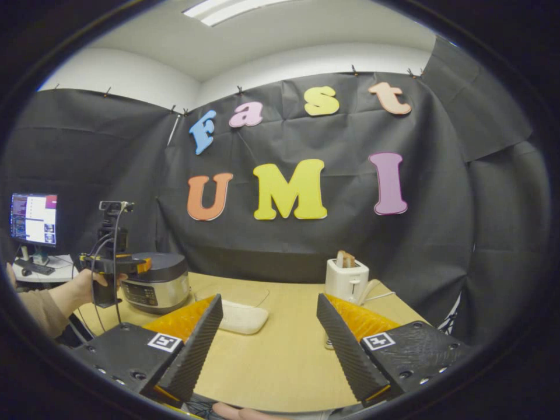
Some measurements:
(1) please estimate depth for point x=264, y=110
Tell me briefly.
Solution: 1049 millimeters or so.
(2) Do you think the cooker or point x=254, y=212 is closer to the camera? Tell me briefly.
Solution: Should be the cooker.
